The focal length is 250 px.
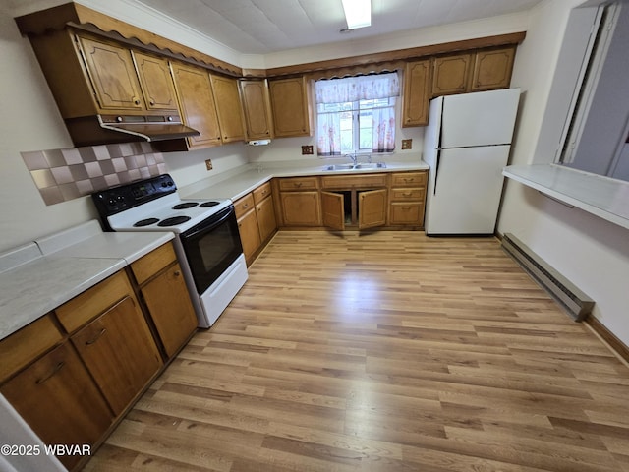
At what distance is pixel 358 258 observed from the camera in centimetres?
292

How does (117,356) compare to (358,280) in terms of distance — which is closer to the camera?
(117,356)

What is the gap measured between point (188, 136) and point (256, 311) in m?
1.57

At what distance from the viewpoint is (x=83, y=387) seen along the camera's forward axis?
1.16 meters

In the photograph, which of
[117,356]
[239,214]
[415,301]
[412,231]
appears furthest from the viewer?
[412,231]

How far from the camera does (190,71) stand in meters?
2.35

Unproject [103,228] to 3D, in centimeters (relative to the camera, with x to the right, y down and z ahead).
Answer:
(-151, -5, 180)

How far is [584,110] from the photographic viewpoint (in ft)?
7.09

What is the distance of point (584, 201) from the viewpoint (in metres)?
1.45

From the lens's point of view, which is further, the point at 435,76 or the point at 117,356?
the point at 435,76

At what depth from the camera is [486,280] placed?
7.66ft

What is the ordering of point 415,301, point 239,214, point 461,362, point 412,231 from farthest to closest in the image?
point 412,231 → point 239,214 → point 415,301 → point 461,362

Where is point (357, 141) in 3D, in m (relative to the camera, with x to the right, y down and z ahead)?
(0.63, -1.40, 3.71)

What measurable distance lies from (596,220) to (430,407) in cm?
172

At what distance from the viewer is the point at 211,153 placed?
3.12 meters

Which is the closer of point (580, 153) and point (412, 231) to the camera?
point (580, 153)

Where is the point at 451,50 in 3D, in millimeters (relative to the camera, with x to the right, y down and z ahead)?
(1532, -2069, 2809)

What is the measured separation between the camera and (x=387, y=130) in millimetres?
3520

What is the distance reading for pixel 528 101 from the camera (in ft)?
8.29

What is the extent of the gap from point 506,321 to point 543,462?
95 cm

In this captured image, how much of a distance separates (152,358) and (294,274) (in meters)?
1.43

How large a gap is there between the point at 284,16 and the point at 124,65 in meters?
1.46

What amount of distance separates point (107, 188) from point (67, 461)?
5.28 feet
